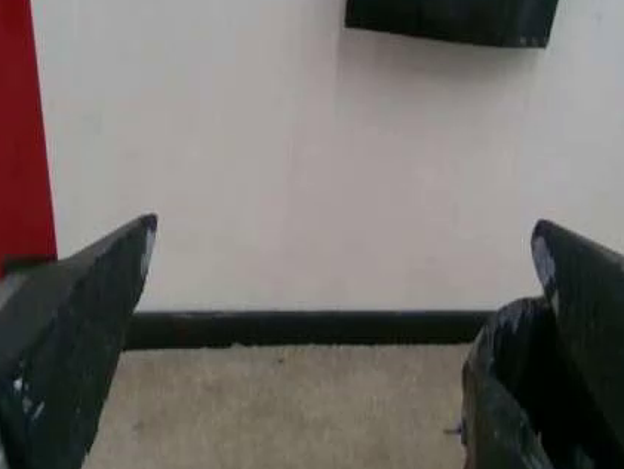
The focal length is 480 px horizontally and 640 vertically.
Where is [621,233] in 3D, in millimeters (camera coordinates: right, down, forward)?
(539, -1, 836)

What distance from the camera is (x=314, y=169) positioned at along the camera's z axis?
0.707 metres

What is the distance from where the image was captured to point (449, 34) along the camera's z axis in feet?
2.056

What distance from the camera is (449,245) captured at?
31.24 inches

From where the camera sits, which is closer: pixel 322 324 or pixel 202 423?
pixel 202 423

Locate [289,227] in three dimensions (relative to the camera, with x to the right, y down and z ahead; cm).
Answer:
(-3.5, -0.8, 73.4)

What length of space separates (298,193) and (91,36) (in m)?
0.318

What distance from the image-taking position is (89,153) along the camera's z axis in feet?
2.103

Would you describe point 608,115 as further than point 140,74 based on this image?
Yes

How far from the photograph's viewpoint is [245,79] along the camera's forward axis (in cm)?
63.9

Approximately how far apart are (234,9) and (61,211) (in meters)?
0.323

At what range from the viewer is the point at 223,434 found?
67.1 centimetres

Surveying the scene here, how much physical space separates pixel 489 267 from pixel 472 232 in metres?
0.070

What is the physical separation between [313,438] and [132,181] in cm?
37.6

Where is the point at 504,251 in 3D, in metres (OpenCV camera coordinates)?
(0.326, 0.022, 0.814)

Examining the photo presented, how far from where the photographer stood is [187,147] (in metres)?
0.661

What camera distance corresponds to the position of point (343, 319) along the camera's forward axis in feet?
2.659

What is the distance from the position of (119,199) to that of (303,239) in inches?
10.76

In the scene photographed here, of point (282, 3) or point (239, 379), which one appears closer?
point (282, 3)

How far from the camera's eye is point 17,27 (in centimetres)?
69.8

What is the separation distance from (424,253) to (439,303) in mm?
87
